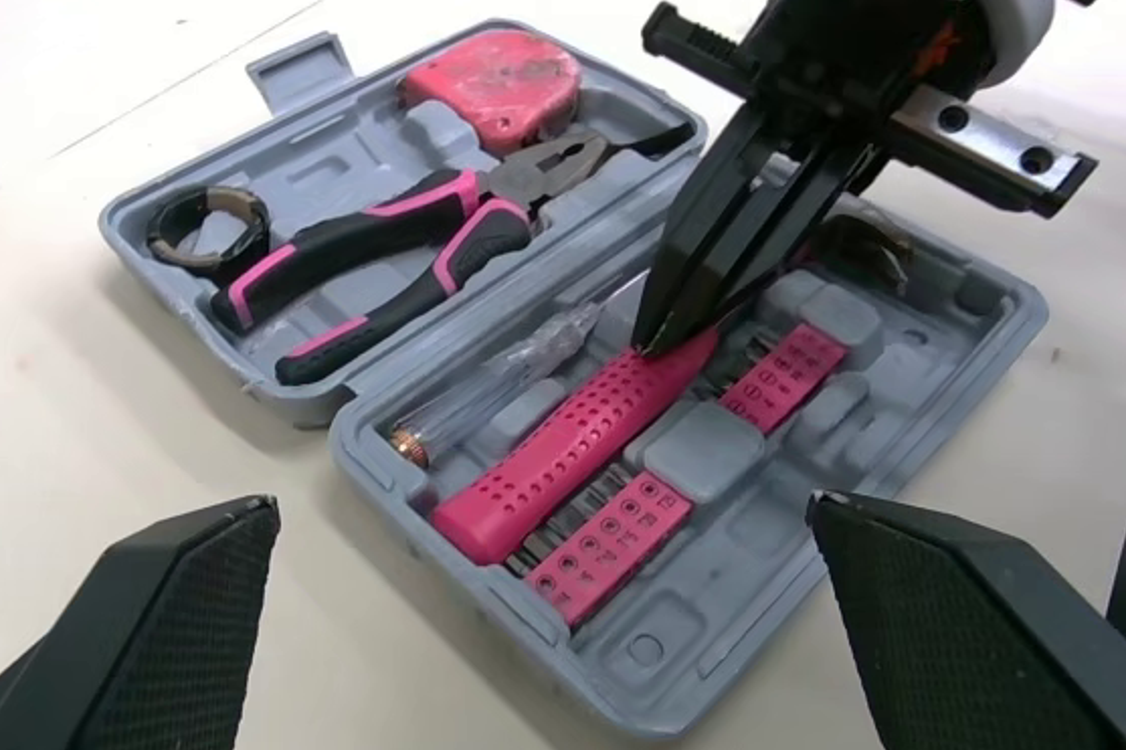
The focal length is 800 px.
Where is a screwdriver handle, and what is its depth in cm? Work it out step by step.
Location: (431, 209)
Opposite edges: (213, 310), (477, 183)
Apparent size = √((477 − 213)² + (310 − 183)²) = 293 px
Physical size ≈ 10.0 cm
Depth = focal length × physical size ÷ apparent size = 800 × 10.0 ÷ 293 = 27.3 cm
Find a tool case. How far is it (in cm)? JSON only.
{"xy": [655, 658], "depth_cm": 18.6}
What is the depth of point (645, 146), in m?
0.30
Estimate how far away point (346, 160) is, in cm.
30.4
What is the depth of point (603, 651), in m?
0.19
